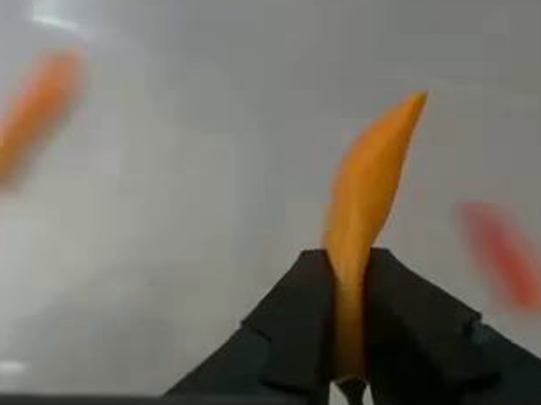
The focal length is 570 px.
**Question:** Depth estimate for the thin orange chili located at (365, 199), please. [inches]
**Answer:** 4.1

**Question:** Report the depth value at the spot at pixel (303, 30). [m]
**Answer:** 0.252

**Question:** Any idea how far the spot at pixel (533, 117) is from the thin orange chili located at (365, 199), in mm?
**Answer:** 221

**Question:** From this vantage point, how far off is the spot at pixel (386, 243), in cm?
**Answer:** 24.4

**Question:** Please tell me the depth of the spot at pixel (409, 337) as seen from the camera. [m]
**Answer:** 0.074

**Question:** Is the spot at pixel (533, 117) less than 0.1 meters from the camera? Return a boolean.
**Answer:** false

